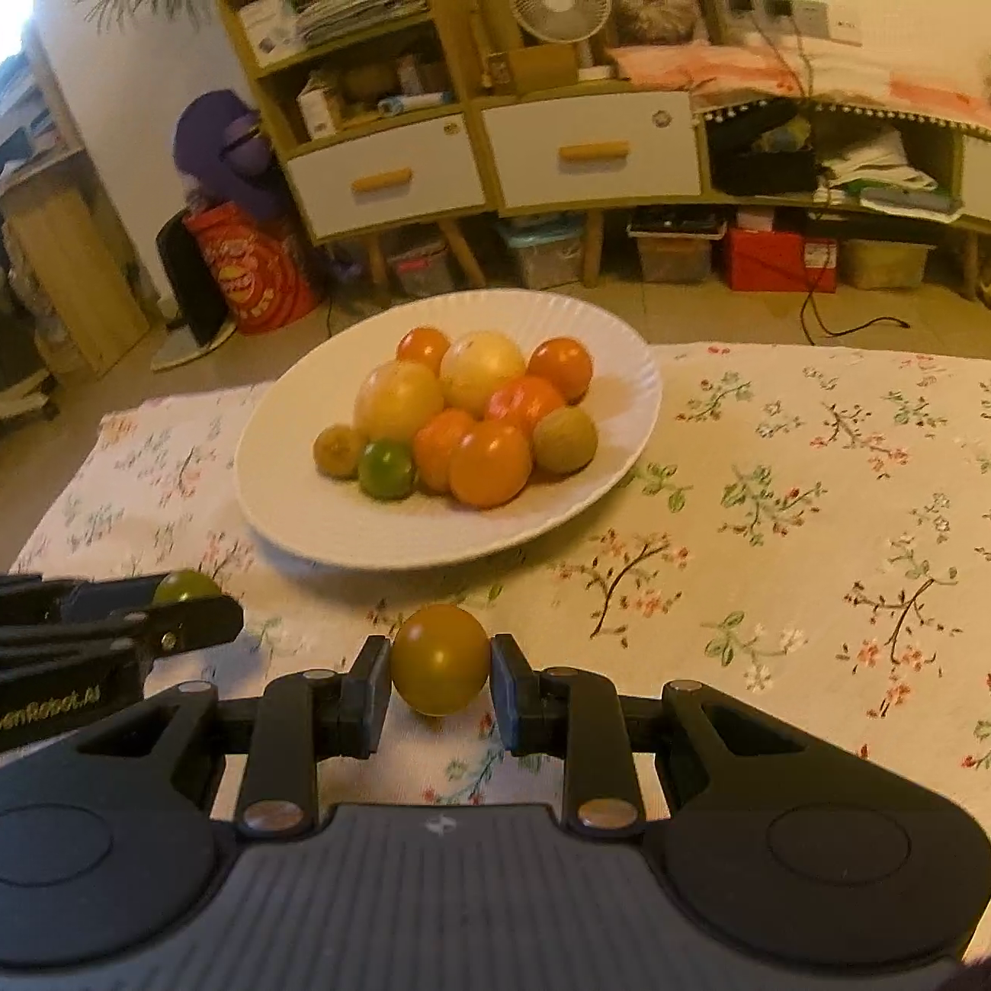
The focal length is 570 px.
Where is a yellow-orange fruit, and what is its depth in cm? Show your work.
Pixel: (440, 660)
Edges: (440, 604), (440, 717)
Size in pixels = 717 - 604 = 113 px
Actual size ~ 2.9 cm
Depth = focal length * actual size / size in pixels = 570 * 2.9 / 113 = 14.6 cm
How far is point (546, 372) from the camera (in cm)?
25.5
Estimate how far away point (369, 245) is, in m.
1.063
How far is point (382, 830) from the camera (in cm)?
5.5
